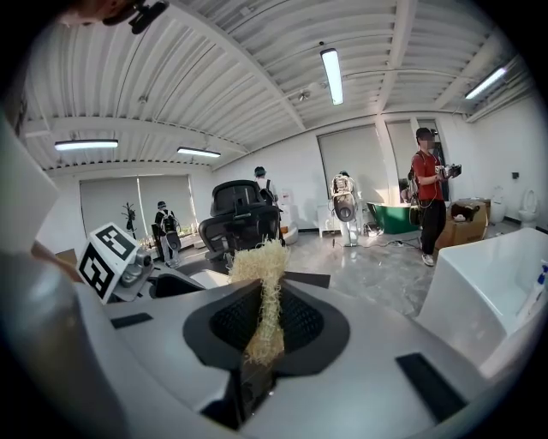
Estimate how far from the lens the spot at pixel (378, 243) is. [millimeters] 1926 millimeters
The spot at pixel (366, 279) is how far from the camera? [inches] 46.8 inches
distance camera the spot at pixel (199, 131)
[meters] 2.301 meters
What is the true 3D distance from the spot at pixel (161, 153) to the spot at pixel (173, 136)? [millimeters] 1312 millimeters
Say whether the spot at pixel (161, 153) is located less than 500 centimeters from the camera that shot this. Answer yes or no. yes
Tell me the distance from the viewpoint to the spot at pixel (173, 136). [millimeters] 1897 millimeters
